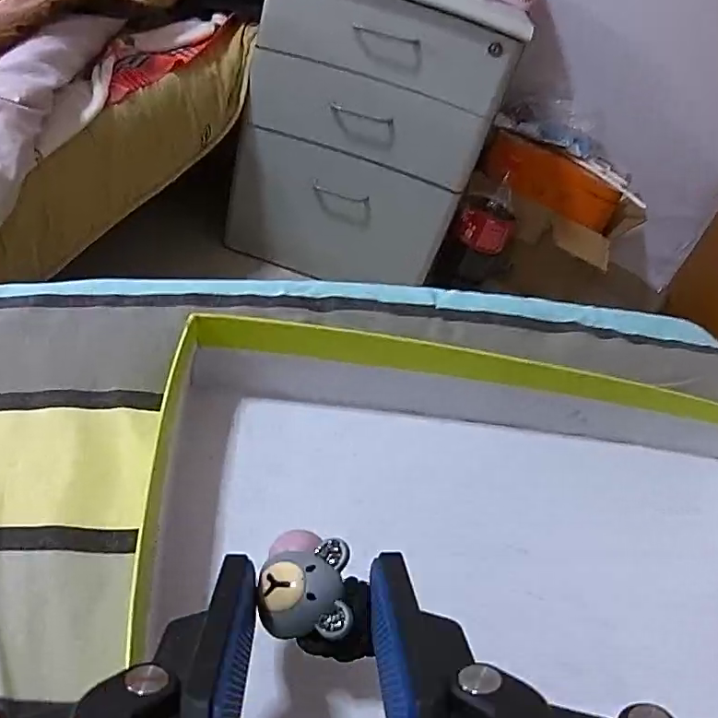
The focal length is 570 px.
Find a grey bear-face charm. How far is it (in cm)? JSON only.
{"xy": [300, 587], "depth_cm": 11.4}
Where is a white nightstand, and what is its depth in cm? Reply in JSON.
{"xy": [382, 76], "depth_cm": 72.9}
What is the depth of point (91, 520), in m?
0.160
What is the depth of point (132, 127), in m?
0.626
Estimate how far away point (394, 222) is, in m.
0.919
